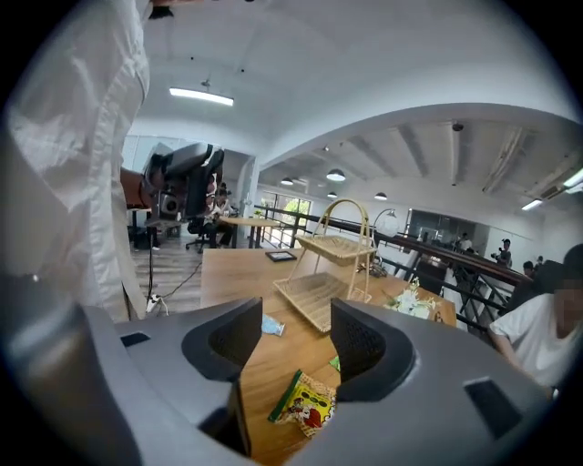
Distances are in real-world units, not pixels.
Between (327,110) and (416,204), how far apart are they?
4747 mm

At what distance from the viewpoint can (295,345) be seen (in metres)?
0.258

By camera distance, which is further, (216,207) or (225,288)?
(216,207)

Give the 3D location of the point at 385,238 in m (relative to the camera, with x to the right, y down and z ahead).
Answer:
(0.768, 0.047, 1.009)

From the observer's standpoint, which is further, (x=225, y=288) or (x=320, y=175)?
(x=320, y=175)

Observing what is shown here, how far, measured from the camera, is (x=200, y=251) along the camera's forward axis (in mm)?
2344

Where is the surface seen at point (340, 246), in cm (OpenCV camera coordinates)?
(13.2, 3.6, 36.6)

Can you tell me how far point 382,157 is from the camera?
3639 mm

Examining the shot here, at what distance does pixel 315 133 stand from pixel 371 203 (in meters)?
4.563

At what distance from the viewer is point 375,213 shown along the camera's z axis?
5.163 meters

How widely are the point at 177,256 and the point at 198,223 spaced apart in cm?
69.0

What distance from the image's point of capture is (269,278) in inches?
21.18

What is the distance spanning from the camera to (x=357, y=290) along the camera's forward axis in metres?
0.434

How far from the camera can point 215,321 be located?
6.3 centimetres

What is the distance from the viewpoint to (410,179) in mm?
4054

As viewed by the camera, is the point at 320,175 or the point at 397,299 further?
the point at 320,175

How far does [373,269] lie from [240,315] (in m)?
0.839

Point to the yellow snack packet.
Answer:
(304, 400)
